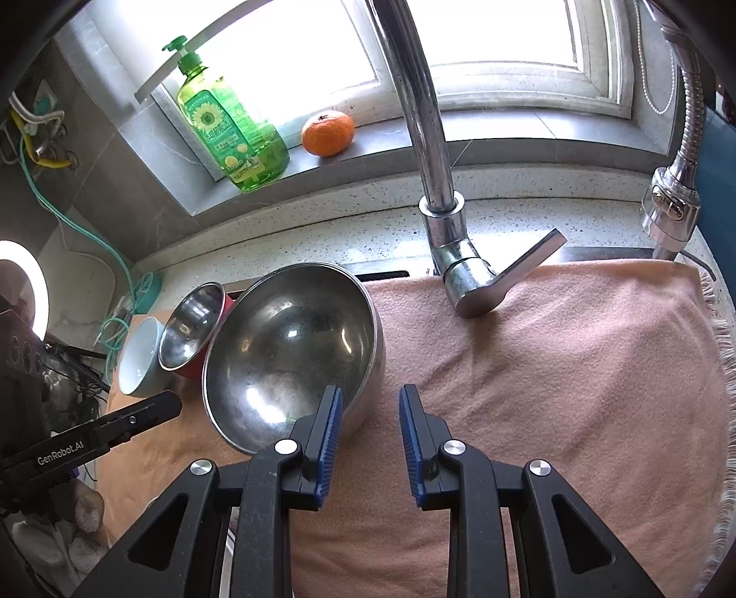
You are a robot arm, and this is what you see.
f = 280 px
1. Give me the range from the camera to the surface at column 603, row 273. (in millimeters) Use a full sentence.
From where the picture was taken, the surface at column 603, row 273 is about 188mm away.
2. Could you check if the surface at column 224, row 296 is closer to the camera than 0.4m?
yes
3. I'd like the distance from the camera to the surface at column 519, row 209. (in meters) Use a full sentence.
Seen from the camera, the surface at column 519, row 209 lies at a depth of 0.305m.
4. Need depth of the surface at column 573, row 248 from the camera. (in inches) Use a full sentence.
The estimated depth of the surface at column 573, row 248 from the camera is 9.9in.
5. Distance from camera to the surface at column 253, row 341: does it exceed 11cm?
yes
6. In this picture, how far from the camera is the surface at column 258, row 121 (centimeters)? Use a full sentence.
The surface at column 258, row 121 appears at a camera distance of 29.8cm.
